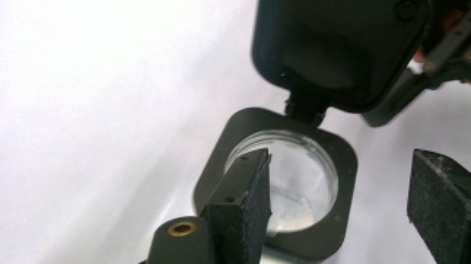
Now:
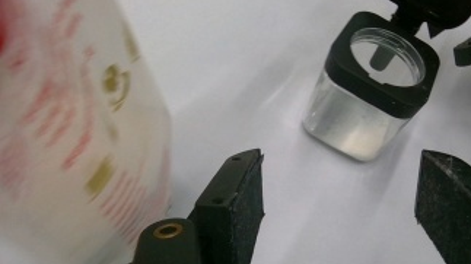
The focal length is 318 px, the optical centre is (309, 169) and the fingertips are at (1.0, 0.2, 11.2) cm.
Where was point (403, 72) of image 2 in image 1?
[314, 183]
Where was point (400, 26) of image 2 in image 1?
[298, 119]
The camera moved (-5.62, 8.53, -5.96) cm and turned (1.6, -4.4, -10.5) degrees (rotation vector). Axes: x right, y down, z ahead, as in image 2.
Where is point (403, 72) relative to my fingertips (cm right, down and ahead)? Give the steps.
In image 1: (314, 183)
Lens distortion: small
Without the rotation = (314, 183) rotated by (-1.6, 4.4, 10.5) degrees = (335, 195)
Disparity in y = 195 − 72 = 123 px
Pixels from centre = 195 − 169 = 26 px
Depth = (focal length × move down − pixels from centre × move ahead) / disparity = (318 × 8.53 − 26 × (-5.96)) / 123 = (2712.54 − (-154.96)) / 123 = 2867.5 / 123 = 23.3 cm
Right of the camera = (x − centre x) × depth / focal length = (403 − 309) × 23.3 / 318 = 6.9 cm
Down from the camera = (y − centre y) × depth / focal length = (72 − 169) × 23.3 / 318 = -7.1 cm
From the fingertips = (right, down, depth) − fingertips = (6.9, -7.1, 23.3) − (1.0, 0.2, 11.2) = (5.9, -7.3, 12.1) cm
Would the fingertips close on that exact spot? no
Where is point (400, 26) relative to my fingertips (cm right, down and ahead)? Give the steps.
In image 1: (298, 119)
Lens distortion: small
Without the rotation = (298, 119) rotated by (-1.6, 4.4, 10.5) degrees = (331, 129)
Disparity in y = 129 − 26 = 103 px
Pixels from centre = 129 − 169 = -40 px
Depth = (focal length × move down − pixels from centre × move ahead) / disparity = (318 × 8.53 − (-40) × (-5.96)) / 103 = (2712.54 − 238.4) / 103 = 2474.14 / 103 = 24.0 cm
Right of the camera = (x − centre x) × depth / focal length = (400 − 309) × 24.0 / 318 = 6.9 cm
Down from the camera = (y − centre y) × depth / focal length = (26 − 169) × 24.0 / 318 = -10.8 cm
From the fingertips = (right, down, depth) − fingertips = (6.9, -10.8, 24.0) − (1.0, 0.2, 11.2) = (5.9, -11.0, 12.8) cm
Would the fingertips close on that exact spot? no
